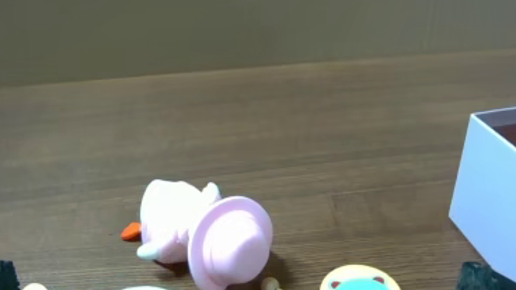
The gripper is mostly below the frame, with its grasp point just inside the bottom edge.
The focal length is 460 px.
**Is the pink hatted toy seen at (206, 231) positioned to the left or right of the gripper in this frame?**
Left

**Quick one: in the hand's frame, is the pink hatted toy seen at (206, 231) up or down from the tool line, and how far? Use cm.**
11.1 cm down

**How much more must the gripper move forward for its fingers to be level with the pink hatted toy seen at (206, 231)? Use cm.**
15.2 cm

